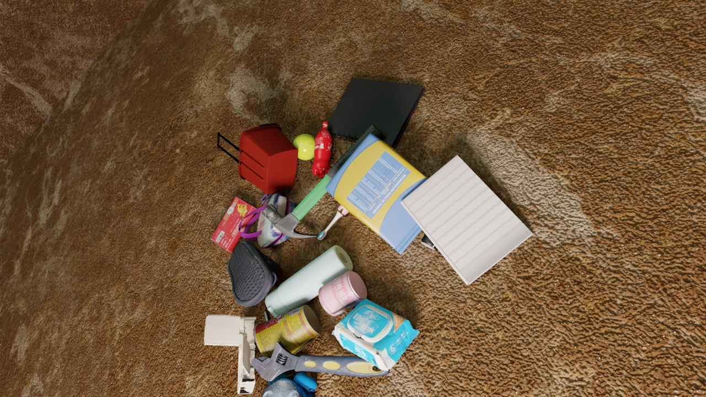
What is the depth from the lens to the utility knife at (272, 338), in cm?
109.6
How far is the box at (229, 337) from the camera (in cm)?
104.0
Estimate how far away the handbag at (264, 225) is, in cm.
124.9
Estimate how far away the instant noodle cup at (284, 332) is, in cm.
103.4
